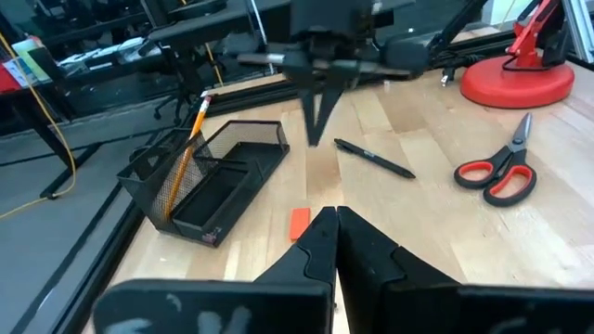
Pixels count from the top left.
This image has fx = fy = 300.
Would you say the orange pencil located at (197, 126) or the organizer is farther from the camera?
The farther one is the organizer.

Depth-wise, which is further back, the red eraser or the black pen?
I'd go with the black pen.

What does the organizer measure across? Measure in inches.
I'd say 6 in.

